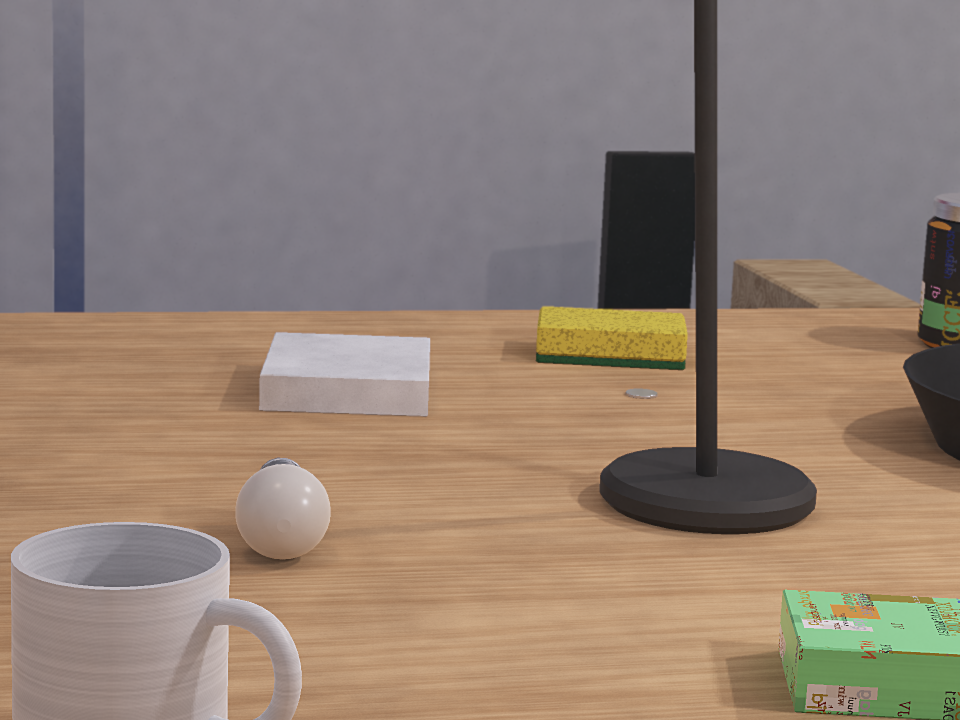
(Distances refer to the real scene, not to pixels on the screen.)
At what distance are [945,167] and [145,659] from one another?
393.9cm

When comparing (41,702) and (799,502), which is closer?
(41,702)

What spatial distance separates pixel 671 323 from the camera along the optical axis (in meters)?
1.51

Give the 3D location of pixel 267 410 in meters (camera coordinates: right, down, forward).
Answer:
(-0.134, 0.032, 1.331)

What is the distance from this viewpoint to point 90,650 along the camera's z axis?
2.475 feet

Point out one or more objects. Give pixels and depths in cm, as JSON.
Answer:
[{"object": "coin", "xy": [641, 393], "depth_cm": 141.1}, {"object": "bulb", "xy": [282, 510], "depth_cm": 102.1}]

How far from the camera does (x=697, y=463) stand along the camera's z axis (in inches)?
45.62

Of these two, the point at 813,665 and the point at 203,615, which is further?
the point at 813,665

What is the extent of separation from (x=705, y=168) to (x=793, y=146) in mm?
3503

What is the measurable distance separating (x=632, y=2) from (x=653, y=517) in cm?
350.1

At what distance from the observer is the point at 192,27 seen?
4.64 metres

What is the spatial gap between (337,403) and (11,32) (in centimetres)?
357.5

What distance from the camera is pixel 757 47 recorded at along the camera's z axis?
449.6 cm

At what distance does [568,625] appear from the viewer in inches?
38.17

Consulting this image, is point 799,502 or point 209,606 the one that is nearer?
point 209,606

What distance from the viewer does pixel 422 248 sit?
4682 mm

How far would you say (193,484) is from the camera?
116.7 centimetres

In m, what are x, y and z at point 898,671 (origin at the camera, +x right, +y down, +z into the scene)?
(0.173, 0.129, 0.871)
